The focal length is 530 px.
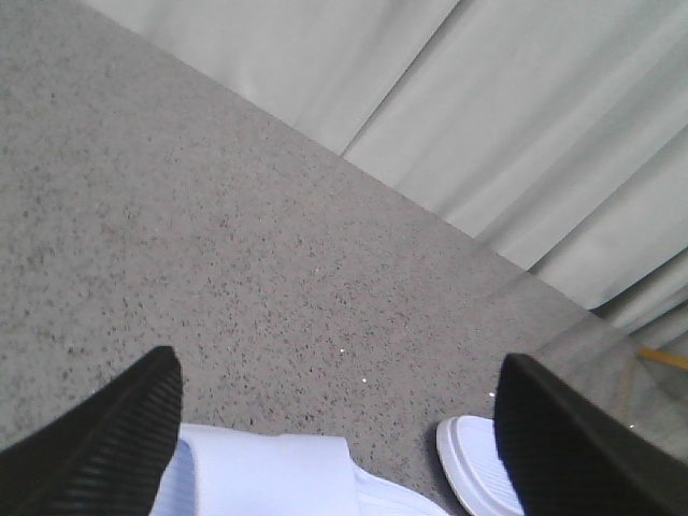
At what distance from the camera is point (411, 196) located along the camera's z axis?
28.83 inches

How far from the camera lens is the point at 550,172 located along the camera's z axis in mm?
764

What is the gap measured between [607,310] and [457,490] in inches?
29.28

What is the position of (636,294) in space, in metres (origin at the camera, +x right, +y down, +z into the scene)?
(0.524, 0.103, 0.958)

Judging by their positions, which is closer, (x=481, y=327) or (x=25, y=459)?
(x=25, y=459)

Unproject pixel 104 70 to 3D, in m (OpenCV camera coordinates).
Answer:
(-0.202, -0.140, 0.450)

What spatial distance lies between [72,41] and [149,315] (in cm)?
27.3

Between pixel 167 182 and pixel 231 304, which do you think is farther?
pixel 167 182

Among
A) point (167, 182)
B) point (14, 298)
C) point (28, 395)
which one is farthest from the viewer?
point (167, 182)

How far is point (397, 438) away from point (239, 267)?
17.0cm

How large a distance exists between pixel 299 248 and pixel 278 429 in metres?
0.177

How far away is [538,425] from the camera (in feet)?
0.315

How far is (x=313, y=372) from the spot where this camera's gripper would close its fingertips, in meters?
0.265

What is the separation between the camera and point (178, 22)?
0.548 meters

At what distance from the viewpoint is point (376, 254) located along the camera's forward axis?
551 millimetres

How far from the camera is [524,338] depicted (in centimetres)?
66.0

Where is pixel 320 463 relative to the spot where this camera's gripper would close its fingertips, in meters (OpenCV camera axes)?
(-0.011, 0.080, 0.148)

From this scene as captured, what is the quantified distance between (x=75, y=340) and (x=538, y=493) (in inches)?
9.70

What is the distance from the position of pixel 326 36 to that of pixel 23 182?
1.142ft

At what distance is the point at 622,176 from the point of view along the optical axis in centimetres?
74.4

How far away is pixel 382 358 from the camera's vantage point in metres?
0.436

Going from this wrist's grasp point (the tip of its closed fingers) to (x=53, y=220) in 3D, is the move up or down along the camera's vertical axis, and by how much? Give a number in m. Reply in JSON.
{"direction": "up", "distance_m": 0.042}

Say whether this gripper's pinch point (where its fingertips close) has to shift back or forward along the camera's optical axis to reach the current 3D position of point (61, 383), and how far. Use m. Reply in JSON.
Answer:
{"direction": "forward", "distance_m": 0.137}

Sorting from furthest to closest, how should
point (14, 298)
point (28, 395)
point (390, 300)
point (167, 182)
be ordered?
point (390, 300)
point (167, 182)
point (14, 298)
point (28, 395)

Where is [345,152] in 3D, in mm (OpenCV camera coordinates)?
(1, -106, 663)

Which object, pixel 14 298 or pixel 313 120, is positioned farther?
pixel 313 120

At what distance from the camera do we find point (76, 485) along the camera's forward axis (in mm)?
69
